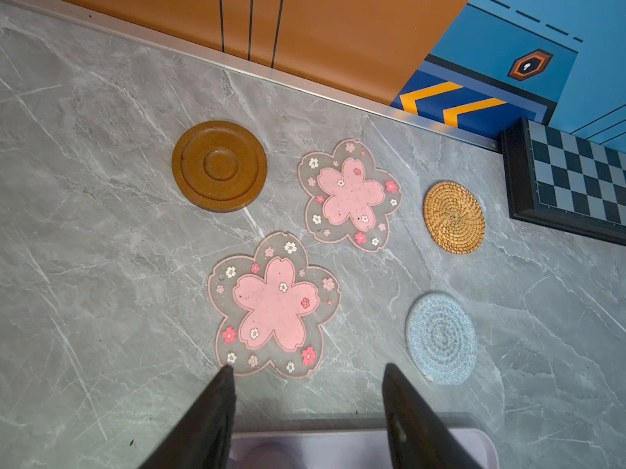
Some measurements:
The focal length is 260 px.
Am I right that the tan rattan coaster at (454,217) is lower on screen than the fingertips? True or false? False.
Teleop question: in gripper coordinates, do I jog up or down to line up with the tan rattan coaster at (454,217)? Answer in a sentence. To aim directly at the tan rattan coaster at (454,217), the end effector must shift, in its own frame, down.
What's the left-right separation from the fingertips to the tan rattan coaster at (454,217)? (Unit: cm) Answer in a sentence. I need to move sideways to line up with the tan rattan coaster at (454,217), and the move is 22.2 centimetres to the right.
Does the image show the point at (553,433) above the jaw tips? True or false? False.
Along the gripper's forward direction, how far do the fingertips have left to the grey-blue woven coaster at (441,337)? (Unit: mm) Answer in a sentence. Along the tool axis, the grey-blue woven coaster at (441,337) sits beyond the tool tip by 184 millimetres.
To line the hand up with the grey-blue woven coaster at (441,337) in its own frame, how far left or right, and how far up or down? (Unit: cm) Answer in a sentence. Aligning the claw with the grey-blue woven coaster at (441,337) in the gripper's own frame takes 17.5 centimetres to the right and 18.3 centimetres down.
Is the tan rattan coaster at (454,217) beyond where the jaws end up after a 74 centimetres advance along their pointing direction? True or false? False.
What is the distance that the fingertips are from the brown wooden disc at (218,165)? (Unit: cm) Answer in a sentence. Right now, the brown wooden disc at (218,165) is 28.0 centimetres from the gripper tips.
